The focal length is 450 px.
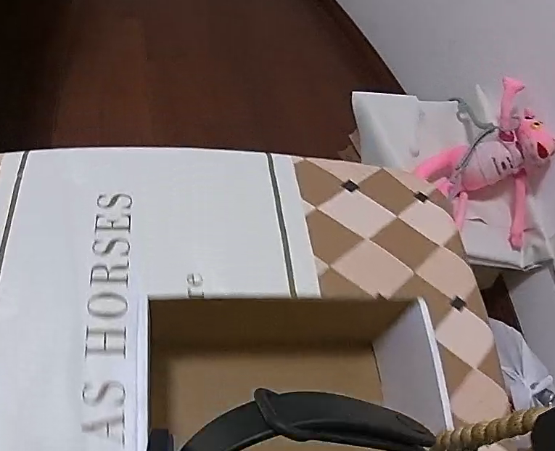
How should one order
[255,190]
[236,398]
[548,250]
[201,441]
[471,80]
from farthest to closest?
[471,80]
[548,250]
[255,190]
[236,398]
[201,441]

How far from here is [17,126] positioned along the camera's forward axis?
3.186ft

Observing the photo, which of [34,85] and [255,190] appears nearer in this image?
[255,190]

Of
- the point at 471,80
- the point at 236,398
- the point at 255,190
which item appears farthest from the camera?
the point at 471,80

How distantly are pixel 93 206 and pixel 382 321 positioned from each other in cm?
23.9

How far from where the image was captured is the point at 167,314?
0.249 metres

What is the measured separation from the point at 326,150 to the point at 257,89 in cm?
27.9

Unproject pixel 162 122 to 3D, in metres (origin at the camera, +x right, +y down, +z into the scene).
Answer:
(-0.276, -0.267, 1.081)

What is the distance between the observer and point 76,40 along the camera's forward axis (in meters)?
1.253

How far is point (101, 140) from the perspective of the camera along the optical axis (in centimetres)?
99.8

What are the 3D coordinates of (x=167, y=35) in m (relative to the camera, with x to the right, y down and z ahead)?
(-0.326, -0.643, 1.353)

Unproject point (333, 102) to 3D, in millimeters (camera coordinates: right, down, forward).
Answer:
(178, -377, 1316)

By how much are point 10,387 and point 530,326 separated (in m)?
0.959

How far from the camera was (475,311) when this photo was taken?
38.0 cm

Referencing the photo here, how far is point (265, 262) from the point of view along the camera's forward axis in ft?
1.144

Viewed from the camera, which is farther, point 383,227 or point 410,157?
point 410,157

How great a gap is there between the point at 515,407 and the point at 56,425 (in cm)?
70.4

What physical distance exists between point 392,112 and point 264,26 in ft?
2.576

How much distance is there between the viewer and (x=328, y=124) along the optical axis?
4.059 ft

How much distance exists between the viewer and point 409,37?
123.5cm

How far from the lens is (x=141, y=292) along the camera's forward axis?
1.003 ft

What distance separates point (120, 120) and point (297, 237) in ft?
2.752

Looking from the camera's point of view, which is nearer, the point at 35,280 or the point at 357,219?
the point at 35,280
